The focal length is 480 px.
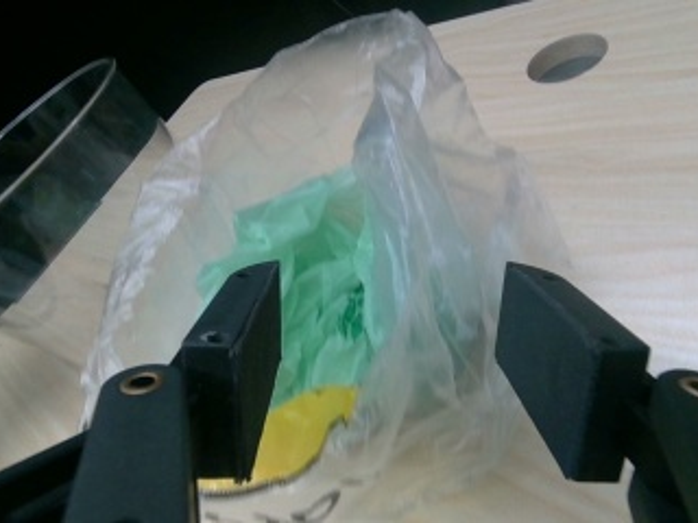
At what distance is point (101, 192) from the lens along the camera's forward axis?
231 mm

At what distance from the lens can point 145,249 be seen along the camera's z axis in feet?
0.61

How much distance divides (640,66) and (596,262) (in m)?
0.14

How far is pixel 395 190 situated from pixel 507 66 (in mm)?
272

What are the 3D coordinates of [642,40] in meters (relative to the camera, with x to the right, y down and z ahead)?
(0.180, -0.136, 0.290)

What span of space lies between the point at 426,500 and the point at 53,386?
1.159ft

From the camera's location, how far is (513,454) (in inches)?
7.48

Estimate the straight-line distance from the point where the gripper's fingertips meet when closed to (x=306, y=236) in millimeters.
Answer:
111

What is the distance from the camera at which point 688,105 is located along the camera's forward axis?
24.6 centimetres

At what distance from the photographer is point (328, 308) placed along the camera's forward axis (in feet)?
0.69

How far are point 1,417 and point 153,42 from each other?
3.467 ft

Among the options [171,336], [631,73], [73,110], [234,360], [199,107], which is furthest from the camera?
[199,107]

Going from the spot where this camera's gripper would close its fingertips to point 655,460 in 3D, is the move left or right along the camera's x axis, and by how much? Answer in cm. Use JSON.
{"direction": "right", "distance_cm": 3.5}

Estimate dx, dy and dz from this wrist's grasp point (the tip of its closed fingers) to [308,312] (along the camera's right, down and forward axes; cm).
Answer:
(-2.6, 1.6, 9.9)

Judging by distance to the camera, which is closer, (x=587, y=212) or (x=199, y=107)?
(x=587, y=212)

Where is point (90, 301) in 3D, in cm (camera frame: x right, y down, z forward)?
(-13.6, 2.1, 24.8)

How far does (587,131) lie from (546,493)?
196 mm

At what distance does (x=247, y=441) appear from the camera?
3.10 inches

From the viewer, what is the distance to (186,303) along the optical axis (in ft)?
0.61

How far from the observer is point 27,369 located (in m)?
0.45

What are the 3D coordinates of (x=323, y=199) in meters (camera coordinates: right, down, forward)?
(-0.012, -0.029, 0.223)

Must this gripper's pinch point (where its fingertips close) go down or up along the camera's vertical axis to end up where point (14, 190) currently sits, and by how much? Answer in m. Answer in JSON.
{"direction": "up", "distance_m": 0.037}

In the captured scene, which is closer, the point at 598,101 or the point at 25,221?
the point at 25,221

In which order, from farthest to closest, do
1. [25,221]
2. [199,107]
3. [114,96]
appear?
1. [199,107]
2. [114,96]
3. [25,221]

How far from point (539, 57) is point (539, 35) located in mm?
24

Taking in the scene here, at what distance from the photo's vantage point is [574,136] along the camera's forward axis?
0.895 ft

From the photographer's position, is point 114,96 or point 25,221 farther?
point 114,96
